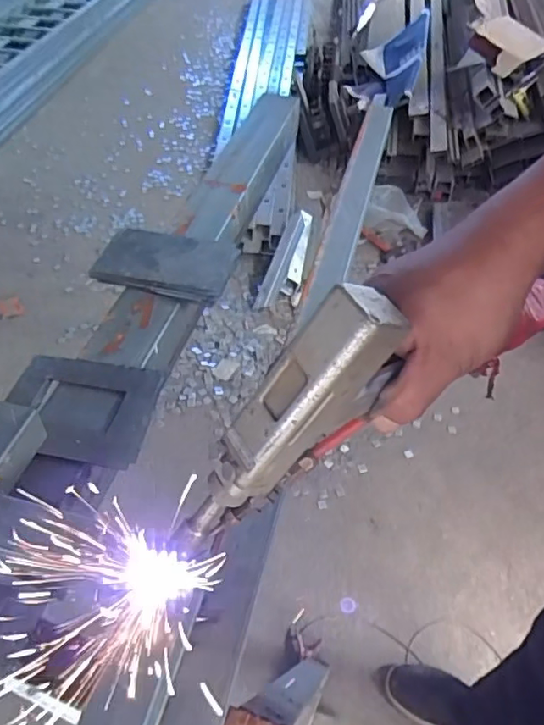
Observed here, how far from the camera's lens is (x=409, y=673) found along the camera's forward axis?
1.089 m

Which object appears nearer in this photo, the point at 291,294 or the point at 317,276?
the point at 317,276

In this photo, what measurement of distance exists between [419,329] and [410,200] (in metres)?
2.129

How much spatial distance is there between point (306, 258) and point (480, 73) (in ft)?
3.349

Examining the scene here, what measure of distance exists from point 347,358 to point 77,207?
7.086 ft

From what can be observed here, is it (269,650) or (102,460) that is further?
(269,650)

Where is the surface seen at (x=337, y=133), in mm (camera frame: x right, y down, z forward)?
(282, -985, 2376)

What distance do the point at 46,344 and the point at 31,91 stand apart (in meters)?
1.423

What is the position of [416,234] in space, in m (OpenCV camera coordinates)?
(0.552, -0.490, 2.112)

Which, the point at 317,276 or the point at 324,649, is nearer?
the point at 317,276

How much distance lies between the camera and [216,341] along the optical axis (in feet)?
5.726

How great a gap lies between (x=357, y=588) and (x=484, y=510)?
384 mm

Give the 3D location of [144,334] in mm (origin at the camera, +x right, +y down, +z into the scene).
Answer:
(-149, -32, 646)

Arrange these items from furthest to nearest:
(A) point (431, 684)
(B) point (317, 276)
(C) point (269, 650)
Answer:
(C) point (269, 650)
(A) point (431, 684)
(B) point (317, 276)

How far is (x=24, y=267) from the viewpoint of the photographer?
1986 mm

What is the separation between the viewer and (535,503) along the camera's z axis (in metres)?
1.395

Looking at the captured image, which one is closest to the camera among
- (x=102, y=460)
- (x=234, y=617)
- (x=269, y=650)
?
(x=234, y=617)

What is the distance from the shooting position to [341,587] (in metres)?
1.222

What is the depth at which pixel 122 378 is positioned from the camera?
604 millimetres

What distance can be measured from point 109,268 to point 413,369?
19.58 inches

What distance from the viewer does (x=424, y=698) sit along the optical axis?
3.465ft

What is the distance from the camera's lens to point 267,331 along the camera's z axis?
1.763 meters

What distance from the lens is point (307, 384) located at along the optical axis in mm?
274
